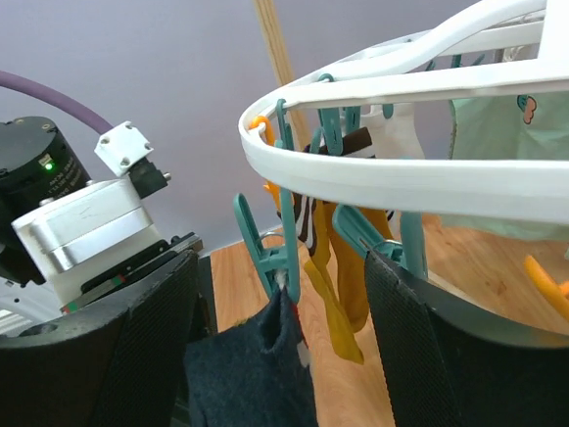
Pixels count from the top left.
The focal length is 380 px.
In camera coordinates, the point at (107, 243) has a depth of 6.3 inches.
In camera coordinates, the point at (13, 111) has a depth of 22.9 inches.
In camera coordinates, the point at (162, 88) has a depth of 24.0 inches.
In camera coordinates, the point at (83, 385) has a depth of 2.5 inches.
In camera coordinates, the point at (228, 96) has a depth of 25.4 inches.
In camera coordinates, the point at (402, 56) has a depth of 10.7 inches.
